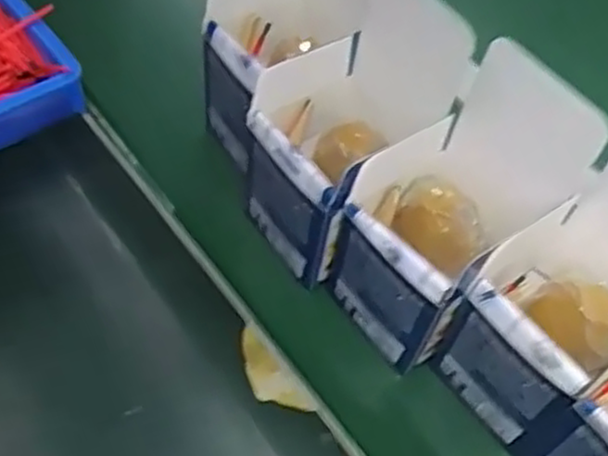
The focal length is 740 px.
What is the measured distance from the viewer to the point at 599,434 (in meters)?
0.372

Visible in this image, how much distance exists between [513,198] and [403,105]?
0.115m

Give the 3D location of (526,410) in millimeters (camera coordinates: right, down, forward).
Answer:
(126, 103, 416)

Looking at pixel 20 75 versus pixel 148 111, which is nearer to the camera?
pixel 20 75

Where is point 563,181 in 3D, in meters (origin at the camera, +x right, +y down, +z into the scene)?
(0.140, -0.025, 0.406)

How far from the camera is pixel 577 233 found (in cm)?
42.4

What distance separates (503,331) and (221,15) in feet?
0.951

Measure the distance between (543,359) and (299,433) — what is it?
0.153m

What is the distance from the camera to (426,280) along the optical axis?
1.345 ft

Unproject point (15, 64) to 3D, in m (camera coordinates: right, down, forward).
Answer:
(-0.204, -0.115, 0.531)

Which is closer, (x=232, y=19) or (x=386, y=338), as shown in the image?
(x=386, y=338)

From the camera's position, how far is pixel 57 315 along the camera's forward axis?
511 millimetres

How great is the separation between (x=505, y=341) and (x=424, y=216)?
0.292 feet

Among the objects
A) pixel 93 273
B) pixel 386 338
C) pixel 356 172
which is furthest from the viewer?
pixel 93 273

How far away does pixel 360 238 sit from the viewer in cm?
43.3

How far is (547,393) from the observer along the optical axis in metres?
0.394

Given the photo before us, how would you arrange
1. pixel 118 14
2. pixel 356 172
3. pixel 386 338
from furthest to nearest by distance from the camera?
1. pixel 118 14
2. pixel 386 338
3. pixel 356 172

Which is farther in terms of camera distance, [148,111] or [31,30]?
[148,111]

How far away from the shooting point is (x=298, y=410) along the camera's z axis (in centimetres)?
45.4

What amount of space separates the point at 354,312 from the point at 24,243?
23.9 centimetres

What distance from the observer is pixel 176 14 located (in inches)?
26.21

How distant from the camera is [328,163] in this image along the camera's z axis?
0.475 m

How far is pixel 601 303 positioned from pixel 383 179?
0.140 meters
